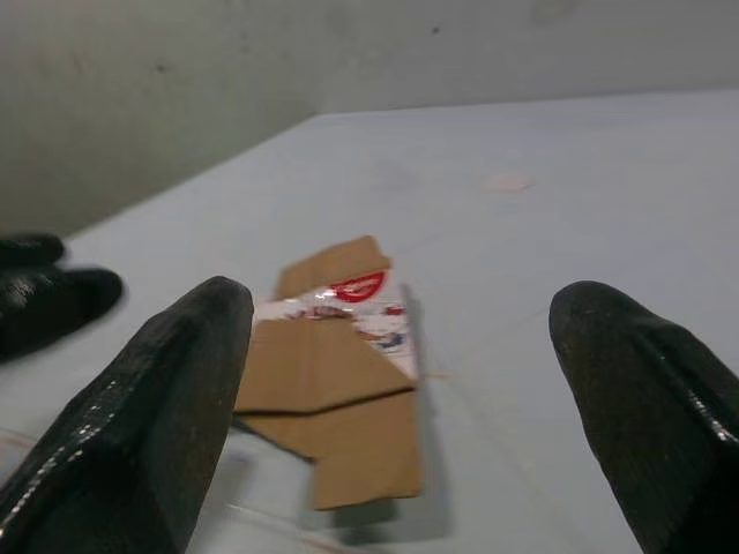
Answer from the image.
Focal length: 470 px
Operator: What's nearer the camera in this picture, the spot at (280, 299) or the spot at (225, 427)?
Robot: the spot at (225, 427)
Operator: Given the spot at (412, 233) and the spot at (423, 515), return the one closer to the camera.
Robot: the spot at (423, 515)
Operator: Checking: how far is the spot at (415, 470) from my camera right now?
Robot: 0.176 meters
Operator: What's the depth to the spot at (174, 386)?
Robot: 0.065 meters
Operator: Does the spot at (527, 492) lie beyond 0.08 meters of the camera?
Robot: yes
